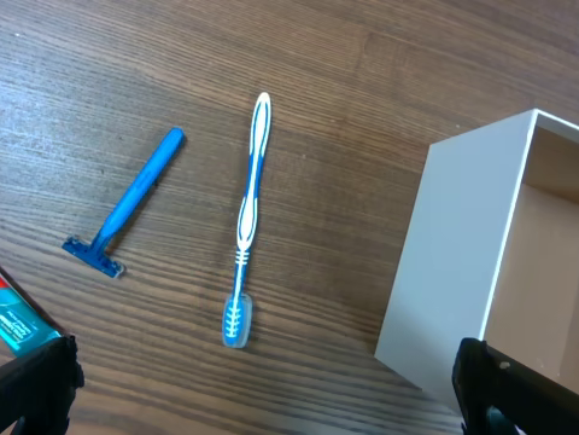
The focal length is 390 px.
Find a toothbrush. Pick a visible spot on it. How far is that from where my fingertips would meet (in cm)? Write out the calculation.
Where the fingertips would meet: pixel (264, 357), depth ≈ 9.5 cm
Toothbrush: pixel (237, 315), depth ≈ 27.2 cm
Ahead = object depth - fingertip depth = 27.2 - 9.5 = 17.7 cm
Right of the fingertips ≈ -2.1 cm
Down from the fingertips ≈ 3.3 cm
Straight-line distance = √(ahead² + right² + down²) = √(17.7² + (-2.1)² + 3.3²) = 18.1 cm
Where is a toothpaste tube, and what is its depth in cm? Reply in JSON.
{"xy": [24, 331], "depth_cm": 25.3}
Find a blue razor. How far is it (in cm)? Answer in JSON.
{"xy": [89, 253], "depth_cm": 26.1}
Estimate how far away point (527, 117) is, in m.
0.230
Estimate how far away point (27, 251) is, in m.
0.265
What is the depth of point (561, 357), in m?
0.350
